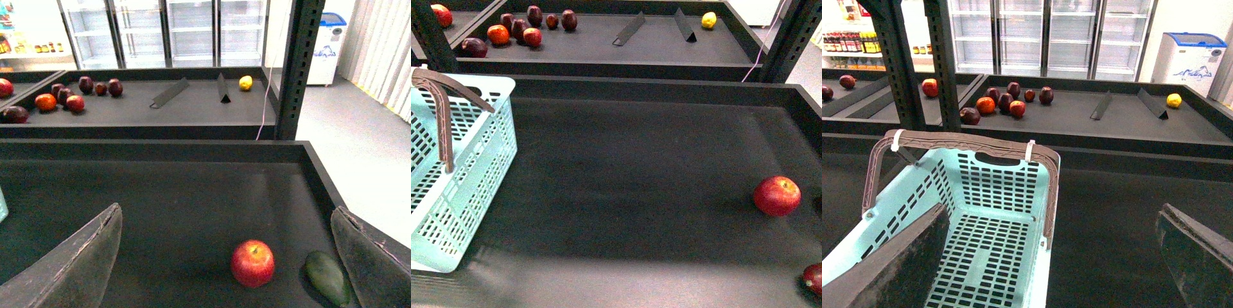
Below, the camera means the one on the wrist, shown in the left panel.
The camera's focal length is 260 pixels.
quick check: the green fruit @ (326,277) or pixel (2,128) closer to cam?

The green fruit @ (326,277)

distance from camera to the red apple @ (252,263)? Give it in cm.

Roughly 46.0 cm

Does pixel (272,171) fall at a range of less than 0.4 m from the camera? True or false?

False

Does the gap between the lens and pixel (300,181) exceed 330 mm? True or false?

True

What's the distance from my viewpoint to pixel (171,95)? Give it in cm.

Roughly 130.5 cm

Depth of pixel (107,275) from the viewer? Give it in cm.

Roughly 8.6 cm

